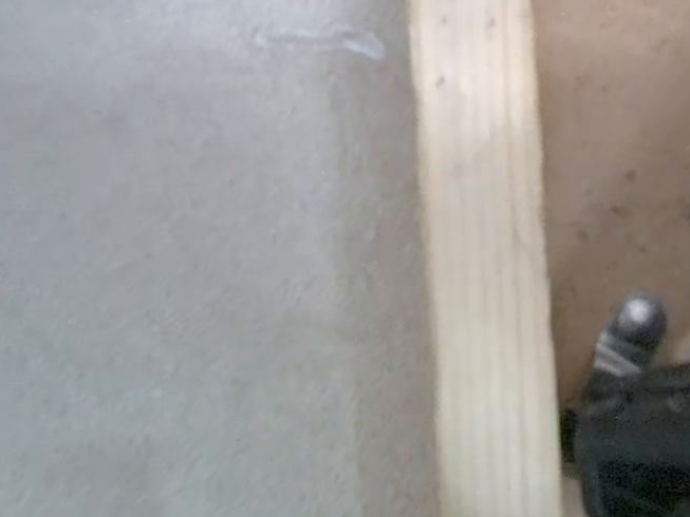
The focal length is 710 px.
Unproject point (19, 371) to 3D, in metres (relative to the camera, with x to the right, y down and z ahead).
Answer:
(-0.038, 0.013, 0.100)

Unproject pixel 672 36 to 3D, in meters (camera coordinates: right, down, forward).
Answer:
(0.040, -0.026, 0.081)

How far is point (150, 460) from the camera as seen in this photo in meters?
0.098

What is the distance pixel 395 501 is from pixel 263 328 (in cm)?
2.7

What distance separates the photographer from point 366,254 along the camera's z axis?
0.297 feet

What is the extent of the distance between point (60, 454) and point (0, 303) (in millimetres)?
19

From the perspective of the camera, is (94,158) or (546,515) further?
(94,158)

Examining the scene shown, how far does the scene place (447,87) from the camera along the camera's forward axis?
0.076 meters

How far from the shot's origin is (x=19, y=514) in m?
0.102

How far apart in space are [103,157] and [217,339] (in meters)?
0.025

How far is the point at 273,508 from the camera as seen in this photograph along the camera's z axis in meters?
0.096

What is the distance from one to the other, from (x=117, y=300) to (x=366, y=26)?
44 millimetres

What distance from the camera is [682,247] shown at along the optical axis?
0.083 metres

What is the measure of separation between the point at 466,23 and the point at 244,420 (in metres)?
0.053

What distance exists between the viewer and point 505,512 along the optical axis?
0.075m

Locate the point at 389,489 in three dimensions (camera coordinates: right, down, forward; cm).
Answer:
(0.6, 2.8, 9.3)

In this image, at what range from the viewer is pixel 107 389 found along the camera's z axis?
9.8cm

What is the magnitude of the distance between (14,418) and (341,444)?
1.59 inches

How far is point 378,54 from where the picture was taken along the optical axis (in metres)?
0.088
